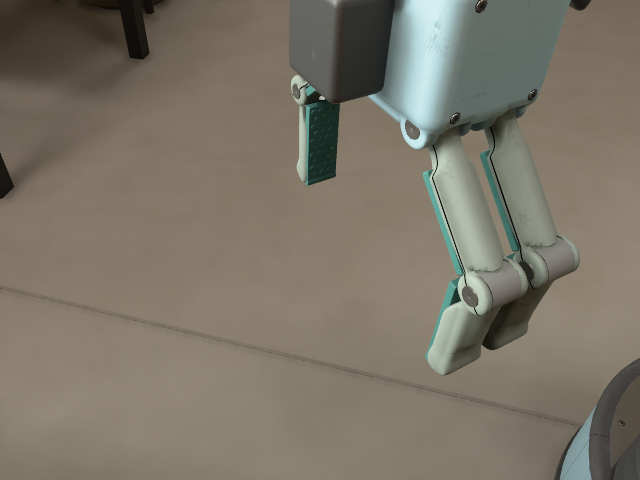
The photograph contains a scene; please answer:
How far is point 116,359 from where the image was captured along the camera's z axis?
1.148 meters

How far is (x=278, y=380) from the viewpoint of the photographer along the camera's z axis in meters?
1.125

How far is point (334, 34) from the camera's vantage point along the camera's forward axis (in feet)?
0.593

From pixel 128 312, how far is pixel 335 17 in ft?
3.762

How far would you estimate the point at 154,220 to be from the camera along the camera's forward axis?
1434 millimetres

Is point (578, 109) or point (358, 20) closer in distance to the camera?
point (358, 20)

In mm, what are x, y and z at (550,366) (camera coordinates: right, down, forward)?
(448, 246, 1166)

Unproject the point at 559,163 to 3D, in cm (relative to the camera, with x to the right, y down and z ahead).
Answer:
(65.7, -21.0, 164.8)

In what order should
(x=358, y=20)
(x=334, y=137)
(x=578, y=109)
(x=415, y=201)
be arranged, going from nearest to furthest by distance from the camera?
1. (x=358, y=20)
2. (x=334, y=137)
3. (x=415, y=201)
4. (x=578, y=109)

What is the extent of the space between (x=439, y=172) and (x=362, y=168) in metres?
1.416

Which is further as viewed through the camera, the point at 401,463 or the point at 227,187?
the point at 227,187

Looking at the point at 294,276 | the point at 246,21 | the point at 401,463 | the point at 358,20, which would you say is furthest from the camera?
the point at 246,21

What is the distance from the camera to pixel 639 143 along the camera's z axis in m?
1.730

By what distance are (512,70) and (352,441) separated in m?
0.942

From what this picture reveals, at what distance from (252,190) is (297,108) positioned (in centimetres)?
40.7

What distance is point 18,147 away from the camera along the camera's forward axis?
1.628m

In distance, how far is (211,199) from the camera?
1496 millimetres

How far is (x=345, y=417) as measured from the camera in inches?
42.29

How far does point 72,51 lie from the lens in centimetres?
202.9

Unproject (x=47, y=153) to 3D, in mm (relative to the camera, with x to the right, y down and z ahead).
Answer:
(-732, -232, 1613)

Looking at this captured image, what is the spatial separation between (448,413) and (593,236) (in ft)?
2.092

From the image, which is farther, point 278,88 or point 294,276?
point 278,88

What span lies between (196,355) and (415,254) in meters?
0.541
